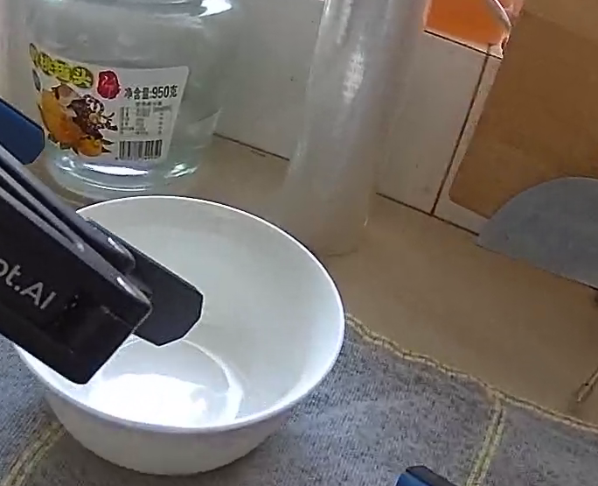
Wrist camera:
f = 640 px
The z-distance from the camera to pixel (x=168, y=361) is 244mm.
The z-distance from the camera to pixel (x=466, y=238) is 383mm.
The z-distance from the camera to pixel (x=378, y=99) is 296mm.
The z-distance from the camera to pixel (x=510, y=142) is 287mm.
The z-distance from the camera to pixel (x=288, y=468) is 220mm.
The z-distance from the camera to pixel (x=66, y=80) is 294mm.
